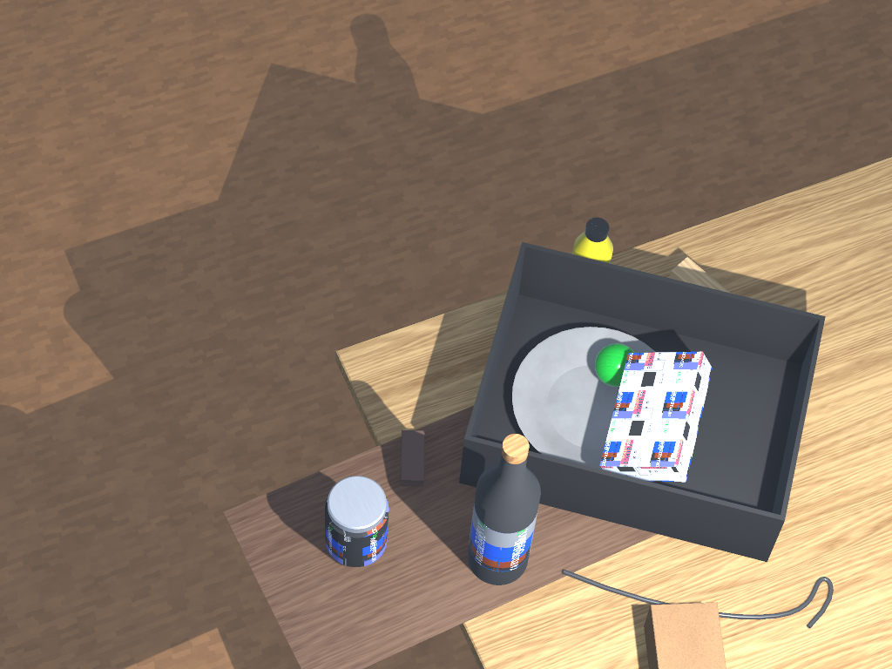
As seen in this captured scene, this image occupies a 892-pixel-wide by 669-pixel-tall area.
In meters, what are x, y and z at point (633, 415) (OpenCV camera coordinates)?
(0.235, 0.101, 2.619)

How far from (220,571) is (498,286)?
73.6 cm

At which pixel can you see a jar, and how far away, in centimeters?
(356, 521), 250.0 centimeters

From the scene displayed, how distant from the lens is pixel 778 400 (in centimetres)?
273.7

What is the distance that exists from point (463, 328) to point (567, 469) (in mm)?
309

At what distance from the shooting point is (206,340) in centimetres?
367.6

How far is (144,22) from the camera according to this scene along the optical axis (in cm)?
403.1

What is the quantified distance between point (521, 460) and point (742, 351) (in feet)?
1.761

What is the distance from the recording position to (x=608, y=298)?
108.37 inches

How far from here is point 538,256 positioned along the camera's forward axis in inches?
106.78

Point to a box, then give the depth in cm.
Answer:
(657,415), 260.3 cm

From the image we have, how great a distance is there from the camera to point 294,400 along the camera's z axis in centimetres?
362.3

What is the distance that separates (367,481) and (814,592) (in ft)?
1.887

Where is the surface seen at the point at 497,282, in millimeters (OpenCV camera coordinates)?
(93, -93, 3765)

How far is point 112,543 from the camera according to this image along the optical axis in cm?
346.9

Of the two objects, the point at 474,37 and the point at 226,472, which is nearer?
the point at 226,472

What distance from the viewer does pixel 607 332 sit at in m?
2.751

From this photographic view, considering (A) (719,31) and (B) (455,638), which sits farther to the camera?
(A) (719,31)

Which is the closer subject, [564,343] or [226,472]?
[564,343]
